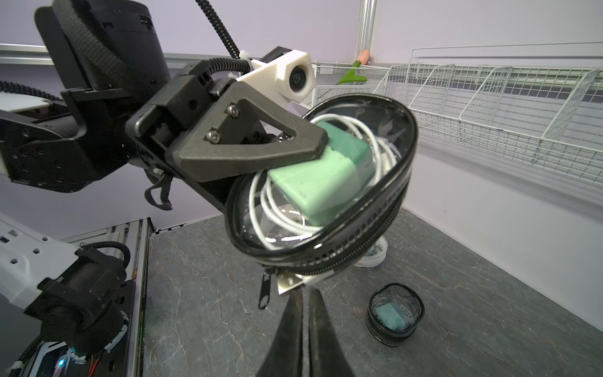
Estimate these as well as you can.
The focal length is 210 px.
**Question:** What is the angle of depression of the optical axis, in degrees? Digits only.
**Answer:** 30

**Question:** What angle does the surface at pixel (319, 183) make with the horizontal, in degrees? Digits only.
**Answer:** 29

